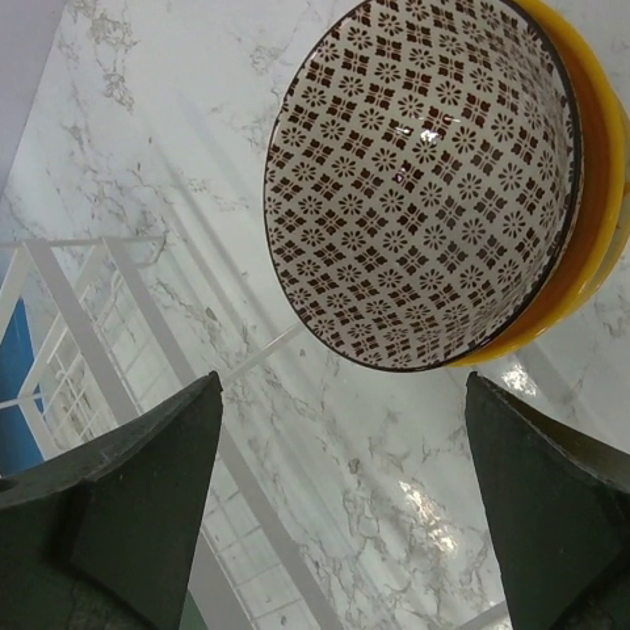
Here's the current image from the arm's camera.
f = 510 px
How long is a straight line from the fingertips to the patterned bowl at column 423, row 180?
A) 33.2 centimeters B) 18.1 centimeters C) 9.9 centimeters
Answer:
C
